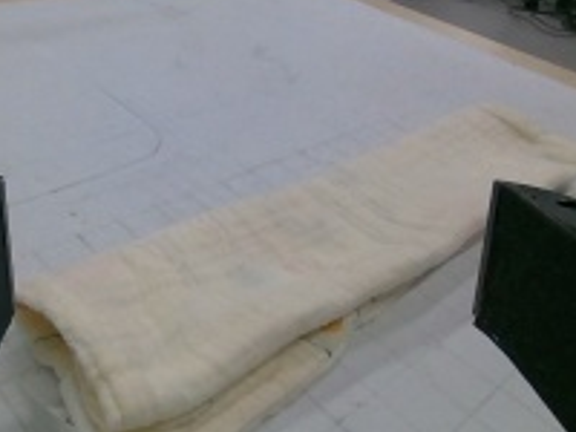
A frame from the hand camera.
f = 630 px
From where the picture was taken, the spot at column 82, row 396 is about 16.4 cm away.
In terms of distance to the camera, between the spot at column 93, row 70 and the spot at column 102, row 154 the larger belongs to the spot at column 93, row 70.
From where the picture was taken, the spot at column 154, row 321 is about 19.0 cm away.
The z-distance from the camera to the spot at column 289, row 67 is 43.1 cm.
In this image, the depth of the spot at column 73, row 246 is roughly 23.9 cm.
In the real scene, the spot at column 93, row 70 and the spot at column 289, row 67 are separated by 13.5 cm, point to point.
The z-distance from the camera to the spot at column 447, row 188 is 30.2 cm.
